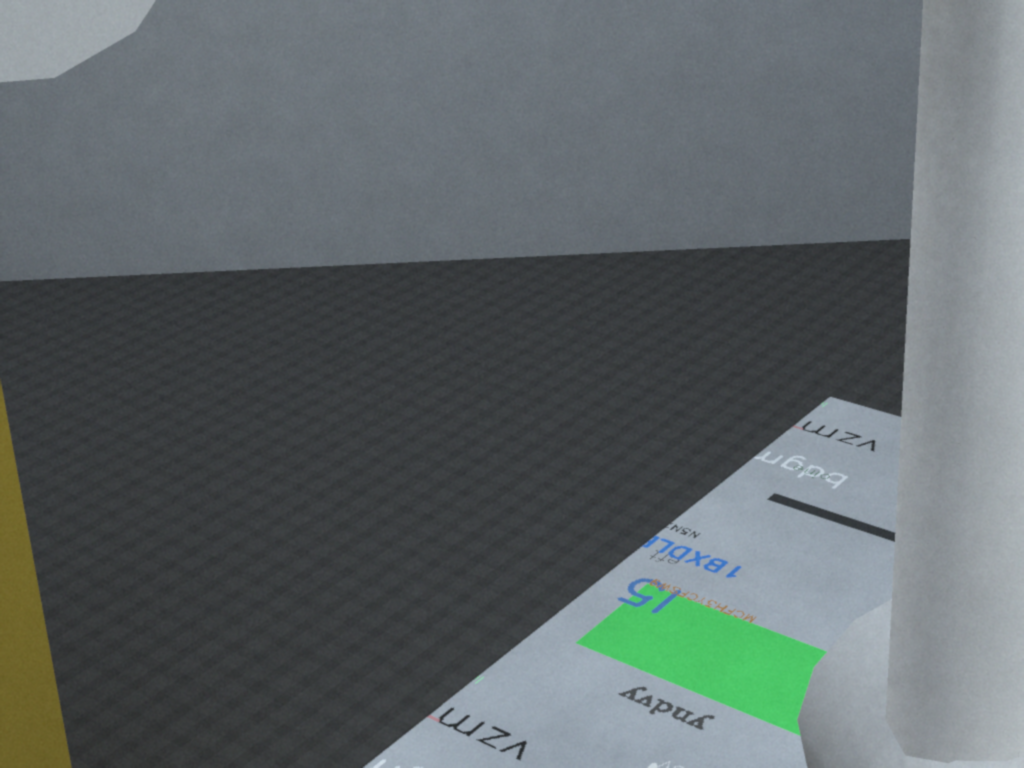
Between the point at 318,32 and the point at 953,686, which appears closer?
the point at 953,686

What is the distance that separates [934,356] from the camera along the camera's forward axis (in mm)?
396

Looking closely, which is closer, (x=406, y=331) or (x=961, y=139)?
(x=961, y=139)

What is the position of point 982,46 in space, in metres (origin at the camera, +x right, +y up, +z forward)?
(0.097, 0.069, 0.356)

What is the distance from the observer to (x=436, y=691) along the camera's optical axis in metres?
2.07

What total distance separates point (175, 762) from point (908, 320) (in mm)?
1687

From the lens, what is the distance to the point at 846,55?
122.38 inches

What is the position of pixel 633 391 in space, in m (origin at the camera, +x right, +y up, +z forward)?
(0.193, -0.012, 2.748)

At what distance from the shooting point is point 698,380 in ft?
9.11

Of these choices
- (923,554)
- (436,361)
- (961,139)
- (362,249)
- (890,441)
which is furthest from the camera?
(362,249)

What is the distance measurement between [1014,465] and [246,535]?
2.07 meters

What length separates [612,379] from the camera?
9.147 ft

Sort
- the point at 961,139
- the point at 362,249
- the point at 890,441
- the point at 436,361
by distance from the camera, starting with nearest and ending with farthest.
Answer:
the point at 961,139
the point at 890,441
the point at 436,361
the point at 362,249

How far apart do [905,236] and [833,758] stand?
2.90 m

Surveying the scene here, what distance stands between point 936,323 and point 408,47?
9.017 ft

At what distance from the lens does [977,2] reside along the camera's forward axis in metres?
0.35

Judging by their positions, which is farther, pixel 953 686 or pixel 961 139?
pixel 953 686

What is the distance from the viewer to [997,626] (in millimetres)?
412

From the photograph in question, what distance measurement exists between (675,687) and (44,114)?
2.55 metres

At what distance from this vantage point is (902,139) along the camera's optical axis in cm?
318.5

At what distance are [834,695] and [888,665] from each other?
0.03 m

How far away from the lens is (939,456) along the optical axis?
0.41 metres

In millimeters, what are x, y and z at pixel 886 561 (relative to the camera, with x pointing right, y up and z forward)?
(189, -90, 875)
